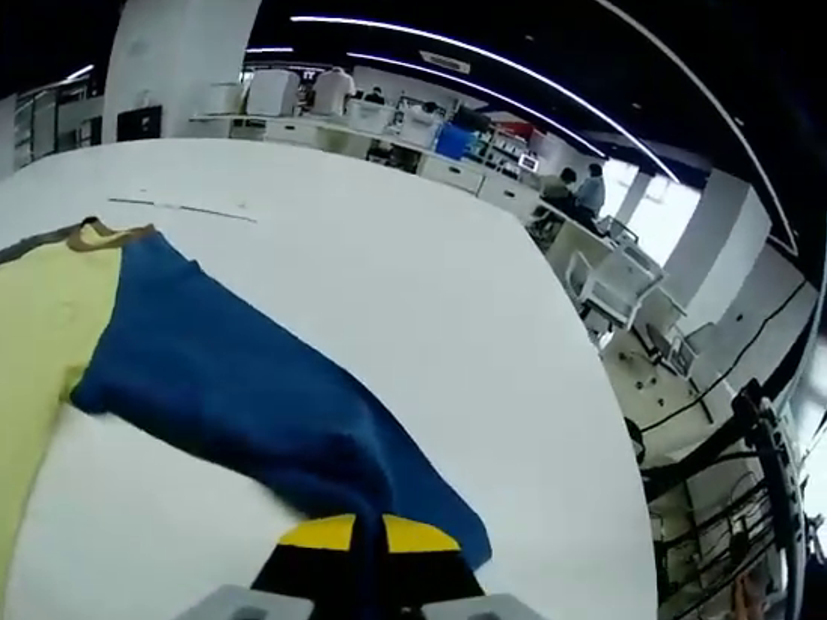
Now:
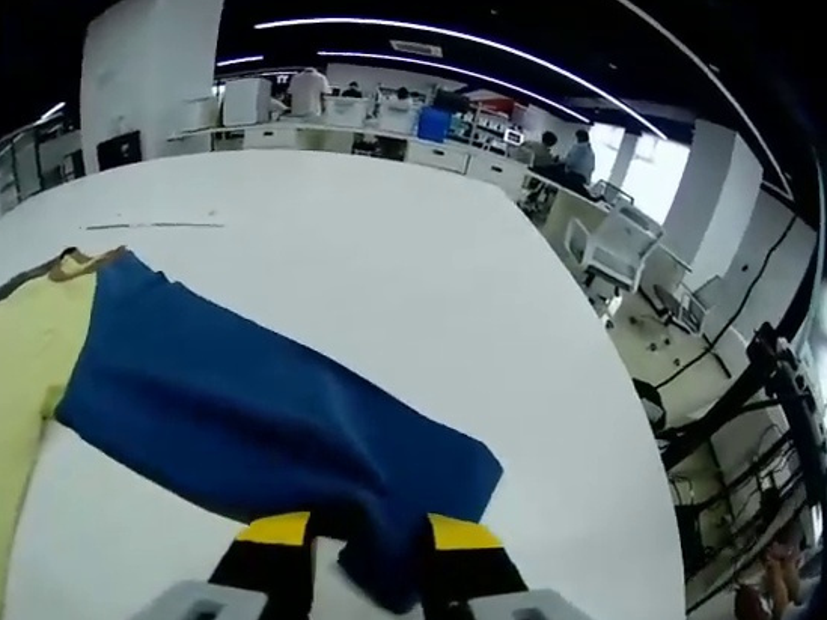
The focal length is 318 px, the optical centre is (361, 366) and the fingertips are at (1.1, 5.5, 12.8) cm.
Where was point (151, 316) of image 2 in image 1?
[185, 305]
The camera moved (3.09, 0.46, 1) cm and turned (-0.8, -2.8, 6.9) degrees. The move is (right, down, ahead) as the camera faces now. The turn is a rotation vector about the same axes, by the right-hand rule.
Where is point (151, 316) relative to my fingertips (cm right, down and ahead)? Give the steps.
Same point in image 1: (185, 305)
Lens distortion: too large to triangulate
Estimated depth ≈ 19.2 cm
Right of the camera ≈ -15.2 cm
Down from the camera ≈ -3.7 cm
Offset = (right, down, depth) - fingertips = (-15.2, -3.7, 19.2) - (1.1, 5.5, 12.8) = (-16.3, -9.2, 6.4) cm
Between the fingers? no
